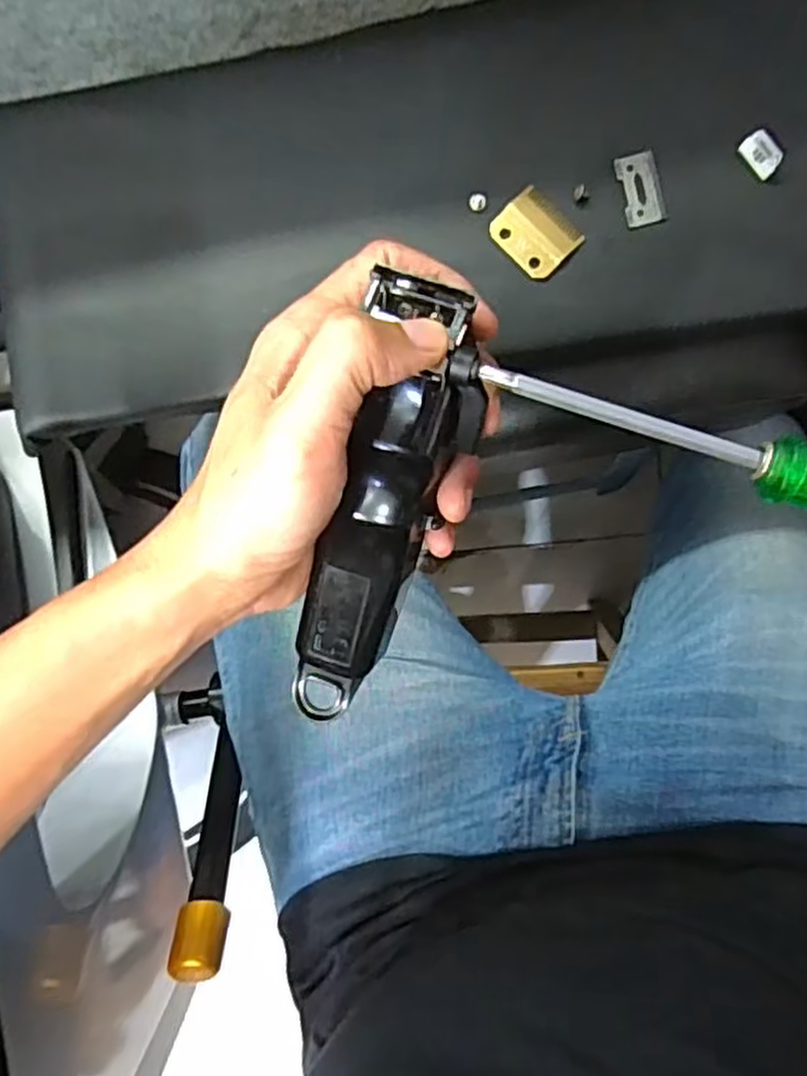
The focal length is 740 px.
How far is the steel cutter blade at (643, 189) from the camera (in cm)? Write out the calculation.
Edge pixels: (631, 153), (648, 226)
True size ≈ 4.3 cm
Size in pixels = √((648 - 631)² + (226 - 153)²) = 75 px
Distance = focal length × true size / size in pixels = 740 × 4.3 / 75 = 42.4 cm
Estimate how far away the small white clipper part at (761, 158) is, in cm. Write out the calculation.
Edge pixels: (747, 135), (776, 172)
True size ≈ 2.7 cm
Size in pixels = √((776 - 747)² + (172 - 135)²) = 47 px
Distance = focal length × true size / size in pixels = 740 × 2.7 / 47 = 42.5 cm
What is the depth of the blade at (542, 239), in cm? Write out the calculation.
Edge pixels: (504, 206), (563, 264)
True size ≈ 4.9 cm
Size in pixels = √((563 - 504)² + (264 - 206)²) = 83 px
Distance = focal length × true size / size in pixels = 740 × 4.9 / 83 = 43.7 cm
